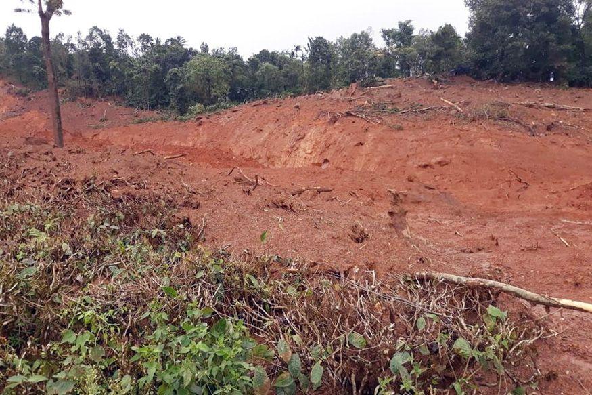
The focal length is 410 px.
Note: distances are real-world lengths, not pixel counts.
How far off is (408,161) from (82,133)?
1466 cm

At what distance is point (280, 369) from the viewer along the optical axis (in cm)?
214

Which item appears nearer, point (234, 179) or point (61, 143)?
point (234, 179)

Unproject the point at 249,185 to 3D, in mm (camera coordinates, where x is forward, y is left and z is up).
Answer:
(8211, 919, 243)

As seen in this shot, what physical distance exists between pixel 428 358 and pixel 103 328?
1.85 metres

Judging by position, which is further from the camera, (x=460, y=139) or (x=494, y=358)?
(x=460, y=139)

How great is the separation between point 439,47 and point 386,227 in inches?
527

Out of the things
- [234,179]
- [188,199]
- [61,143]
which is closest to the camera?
[188,199]

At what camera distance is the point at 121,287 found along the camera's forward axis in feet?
8.91

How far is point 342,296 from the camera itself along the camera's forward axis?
2500mm

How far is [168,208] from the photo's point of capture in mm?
5387

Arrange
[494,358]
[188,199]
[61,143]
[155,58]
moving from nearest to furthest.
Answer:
[494,358] < [188,199] < [61,143] < [155,58]

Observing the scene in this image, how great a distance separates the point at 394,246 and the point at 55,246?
3.18m

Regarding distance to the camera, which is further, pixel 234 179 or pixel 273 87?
pixel 273 87

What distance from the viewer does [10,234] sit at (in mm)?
3844

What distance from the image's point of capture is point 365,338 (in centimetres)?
214

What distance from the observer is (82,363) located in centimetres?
216

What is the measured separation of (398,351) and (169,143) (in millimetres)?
14336

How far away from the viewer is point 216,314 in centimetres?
261

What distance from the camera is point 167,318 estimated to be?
2359mm

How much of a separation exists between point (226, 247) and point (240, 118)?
11.6 metres

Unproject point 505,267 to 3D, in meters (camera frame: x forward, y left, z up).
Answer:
(4.29, -2.19, -0.74)

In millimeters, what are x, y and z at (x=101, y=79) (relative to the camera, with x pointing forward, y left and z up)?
(24375, 11559, 6983)
